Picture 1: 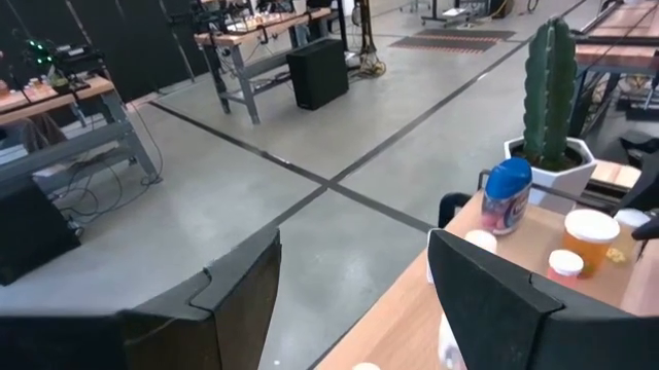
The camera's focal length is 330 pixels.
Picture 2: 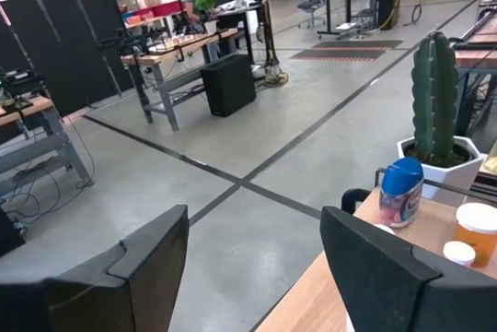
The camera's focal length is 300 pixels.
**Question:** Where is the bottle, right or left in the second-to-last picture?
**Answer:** Right

